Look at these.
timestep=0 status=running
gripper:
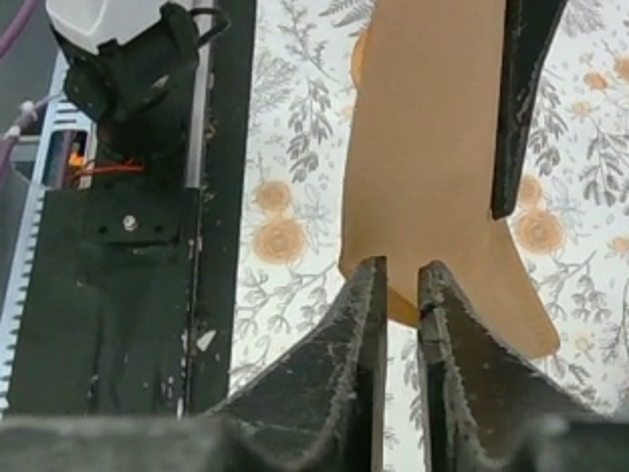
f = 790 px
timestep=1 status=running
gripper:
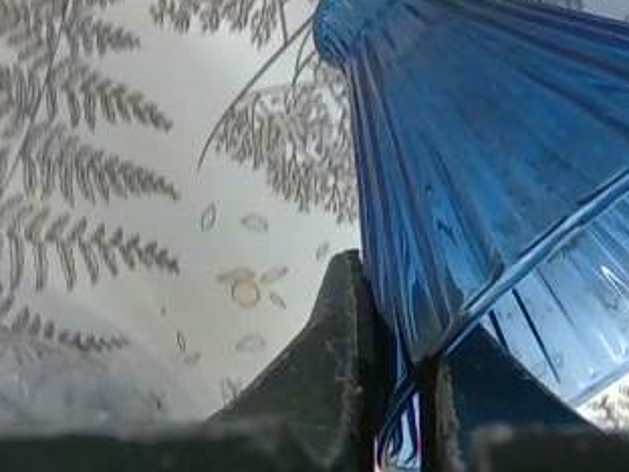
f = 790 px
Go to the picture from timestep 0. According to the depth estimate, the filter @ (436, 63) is 5.8 inches from the camera.
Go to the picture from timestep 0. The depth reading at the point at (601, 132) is 25.9 inches.
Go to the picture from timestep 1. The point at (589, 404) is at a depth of 7.4 inches.
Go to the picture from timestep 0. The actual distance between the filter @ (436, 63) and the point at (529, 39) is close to 0.9 inches.
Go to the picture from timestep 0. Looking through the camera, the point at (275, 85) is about 27.1 inches away.
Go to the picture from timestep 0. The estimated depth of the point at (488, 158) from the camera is 6.5 inches.
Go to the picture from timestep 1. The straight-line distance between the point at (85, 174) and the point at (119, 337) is 1.8 inches.
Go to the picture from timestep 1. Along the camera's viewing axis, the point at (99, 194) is 8.3 inches out.
